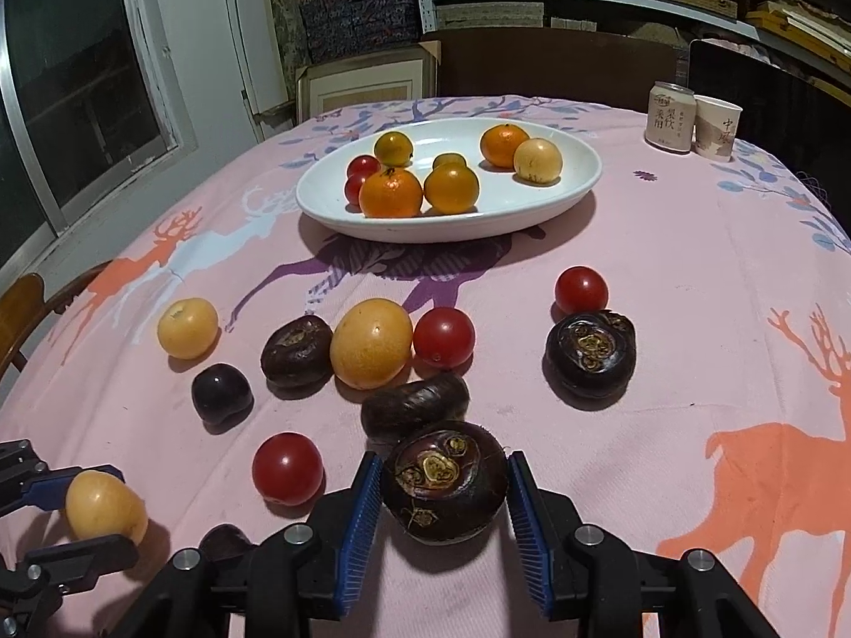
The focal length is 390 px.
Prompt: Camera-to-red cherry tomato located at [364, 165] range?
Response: That's 0.307 metres.

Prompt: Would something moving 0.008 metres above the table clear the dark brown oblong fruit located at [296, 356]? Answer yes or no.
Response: no

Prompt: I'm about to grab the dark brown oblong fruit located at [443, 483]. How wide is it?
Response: Close to 0.039 metres.

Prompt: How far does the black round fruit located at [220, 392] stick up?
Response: It stands 0.025 metres high.

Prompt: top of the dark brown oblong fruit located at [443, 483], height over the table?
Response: It reaches 0.040 metres.

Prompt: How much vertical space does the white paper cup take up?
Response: I'd say 0.083 metres.

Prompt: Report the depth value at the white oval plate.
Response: Close to 0.276 metres.

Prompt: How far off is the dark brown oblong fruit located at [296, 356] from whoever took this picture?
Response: It's about 0.176 metres away.

